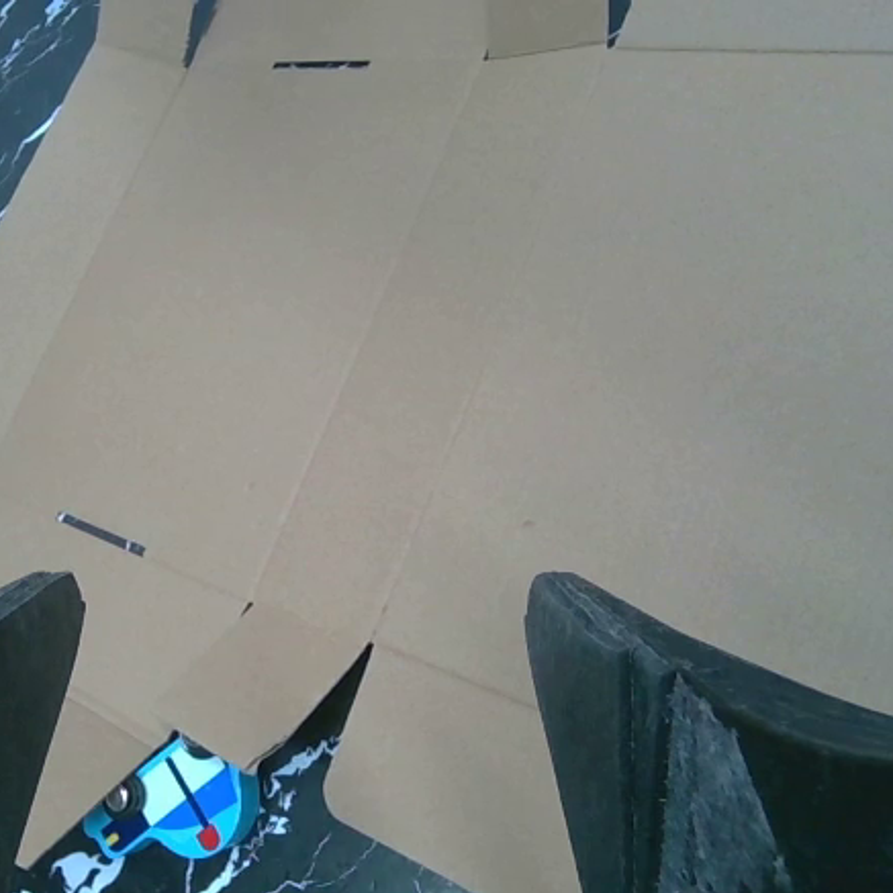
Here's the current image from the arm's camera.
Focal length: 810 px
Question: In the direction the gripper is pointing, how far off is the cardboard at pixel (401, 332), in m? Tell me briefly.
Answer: 0.177 metres more.

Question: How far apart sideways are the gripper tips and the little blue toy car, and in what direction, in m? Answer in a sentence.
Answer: That's 0.047 metres left.

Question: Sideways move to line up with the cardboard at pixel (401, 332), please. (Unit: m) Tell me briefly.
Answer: 0.036 metres right or so.

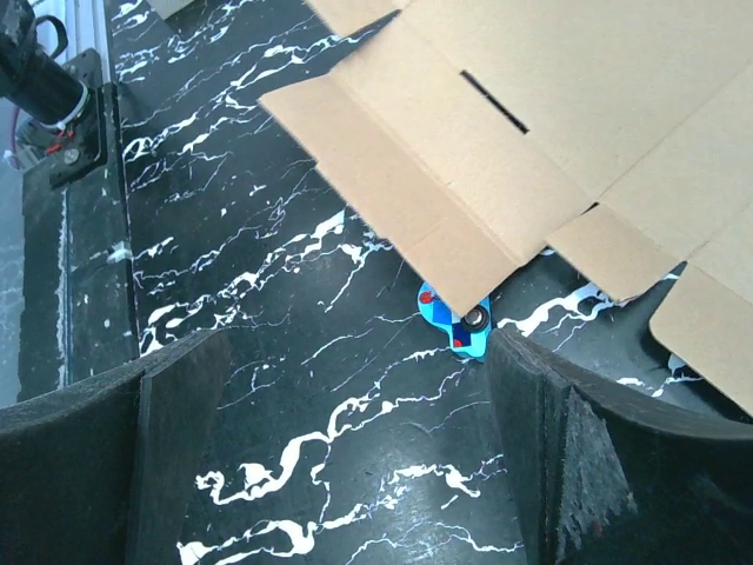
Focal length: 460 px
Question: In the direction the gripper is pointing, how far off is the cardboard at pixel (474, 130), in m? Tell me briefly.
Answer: 0.183 metres more.

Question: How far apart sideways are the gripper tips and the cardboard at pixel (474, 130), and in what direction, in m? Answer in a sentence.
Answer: That's 0.074 metres right.

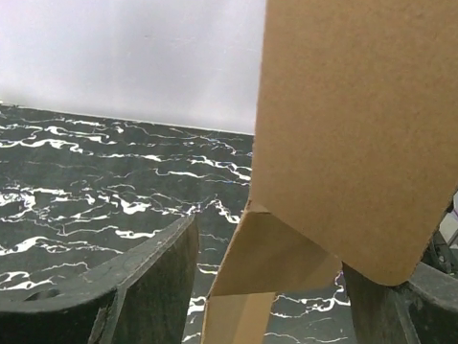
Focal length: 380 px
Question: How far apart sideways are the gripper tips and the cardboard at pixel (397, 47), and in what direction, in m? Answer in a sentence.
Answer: That's 0.023 metres right.

